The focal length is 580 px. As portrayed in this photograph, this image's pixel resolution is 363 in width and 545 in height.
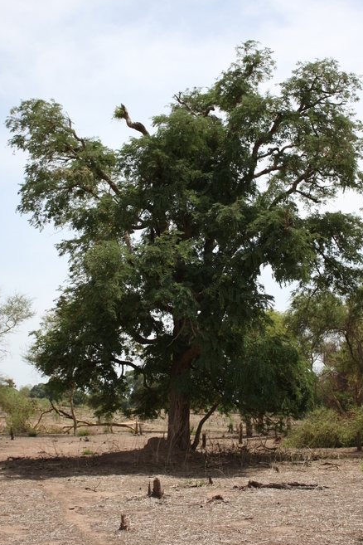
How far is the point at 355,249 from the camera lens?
54.7 feet

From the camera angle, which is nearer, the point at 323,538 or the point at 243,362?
the point at 323,538

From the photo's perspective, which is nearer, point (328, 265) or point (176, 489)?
point (176, 489)

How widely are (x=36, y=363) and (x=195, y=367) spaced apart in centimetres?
475

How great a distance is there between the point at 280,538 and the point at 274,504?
235 centimetres

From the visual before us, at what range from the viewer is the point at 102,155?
55.6 feet

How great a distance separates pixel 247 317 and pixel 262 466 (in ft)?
13.3

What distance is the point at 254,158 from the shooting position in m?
17.1

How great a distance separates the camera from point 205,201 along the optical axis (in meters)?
15.7

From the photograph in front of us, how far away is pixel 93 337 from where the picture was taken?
50.9 ft

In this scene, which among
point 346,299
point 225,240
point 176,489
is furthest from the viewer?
point 346,299

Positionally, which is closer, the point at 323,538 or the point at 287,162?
the point at 323,538

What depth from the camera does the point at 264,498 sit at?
32.8ft

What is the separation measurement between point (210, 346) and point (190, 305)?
4.29ft

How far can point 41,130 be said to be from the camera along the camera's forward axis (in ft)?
55.4

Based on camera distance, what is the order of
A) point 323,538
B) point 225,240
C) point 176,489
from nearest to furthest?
point 323,538 < point 176,489 < point 225,240

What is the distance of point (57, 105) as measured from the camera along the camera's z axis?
668 inches

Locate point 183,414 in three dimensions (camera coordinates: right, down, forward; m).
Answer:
(0.06, 4.21, 17.41)

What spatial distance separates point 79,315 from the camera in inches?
642

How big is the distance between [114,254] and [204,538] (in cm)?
815

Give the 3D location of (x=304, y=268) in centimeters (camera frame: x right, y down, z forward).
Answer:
(306, -10, 1448)

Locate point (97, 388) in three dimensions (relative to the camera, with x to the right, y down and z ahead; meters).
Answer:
(-2.58, 3.56, 18.00)

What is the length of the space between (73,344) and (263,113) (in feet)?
27.3
